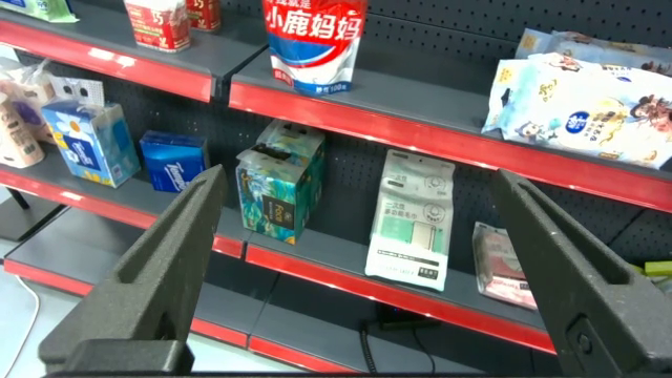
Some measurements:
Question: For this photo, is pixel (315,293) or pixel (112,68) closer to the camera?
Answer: pixel (112,68)

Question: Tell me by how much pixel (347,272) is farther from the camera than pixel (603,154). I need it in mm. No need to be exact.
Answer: ~292 millimeters

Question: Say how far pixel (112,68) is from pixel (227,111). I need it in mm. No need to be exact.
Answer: ~355 millimeters

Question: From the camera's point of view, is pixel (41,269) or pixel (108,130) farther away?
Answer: pixel (41,269)

